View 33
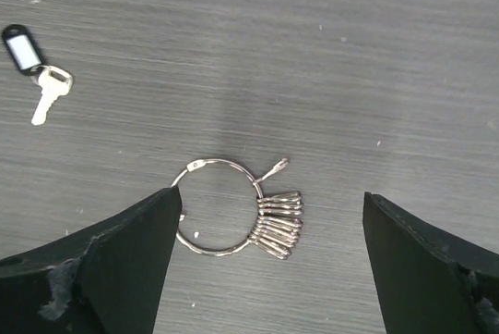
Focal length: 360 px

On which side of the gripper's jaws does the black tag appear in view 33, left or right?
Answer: Left
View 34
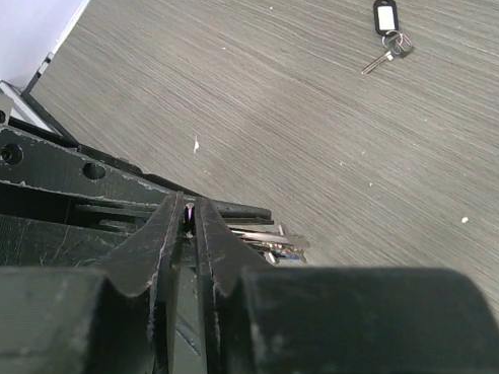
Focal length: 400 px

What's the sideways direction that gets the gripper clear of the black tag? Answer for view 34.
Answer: Left
